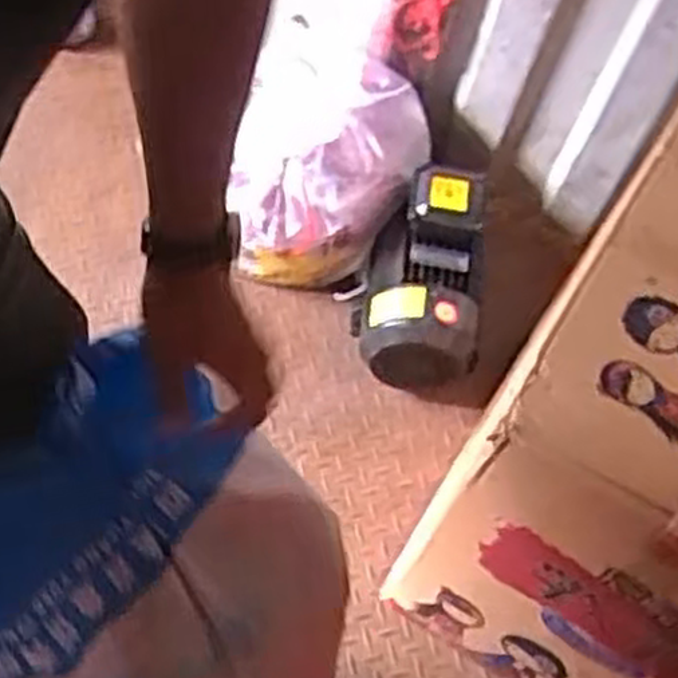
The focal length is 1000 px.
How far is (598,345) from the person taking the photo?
3.273 feet

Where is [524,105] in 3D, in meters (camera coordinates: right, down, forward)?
(0.275, -0.353, 1.607)

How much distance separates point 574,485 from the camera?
3.027 feet

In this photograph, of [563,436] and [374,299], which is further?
[374,299]

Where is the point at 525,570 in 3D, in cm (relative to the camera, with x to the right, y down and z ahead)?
(19.2, 24.3, 106.6)

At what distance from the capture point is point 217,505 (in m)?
0.746

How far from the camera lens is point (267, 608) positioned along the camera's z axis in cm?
73.3

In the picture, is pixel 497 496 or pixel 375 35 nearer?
pixel 497 496

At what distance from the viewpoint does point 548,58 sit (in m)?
1.544

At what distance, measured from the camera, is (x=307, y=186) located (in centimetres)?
147.6

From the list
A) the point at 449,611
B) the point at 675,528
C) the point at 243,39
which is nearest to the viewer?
the point at 243,39

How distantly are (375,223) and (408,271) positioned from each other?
0.315 ft

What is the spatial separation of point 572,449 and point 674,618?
0.636 feet

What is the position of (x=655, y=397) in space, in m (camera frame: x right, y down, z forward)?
(0.289, 0.056, 0.977)

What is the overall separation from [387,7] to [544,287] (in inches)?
19.12

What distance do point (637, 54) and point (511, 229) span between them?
32.1 centimetres

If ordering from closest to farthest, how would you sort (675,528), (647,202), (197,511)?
(197,511), (675,528), (647,202)

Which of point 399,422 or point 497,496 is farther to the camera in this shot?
point 399,422

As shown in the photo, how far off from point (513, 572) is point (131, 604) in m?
0.511

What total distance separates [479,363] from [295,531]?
0.765m

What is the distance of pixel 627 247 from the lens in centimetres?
106.4

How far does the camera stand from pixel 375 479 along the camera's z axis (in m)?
1.472

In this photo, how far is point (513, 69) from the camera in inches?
61.59
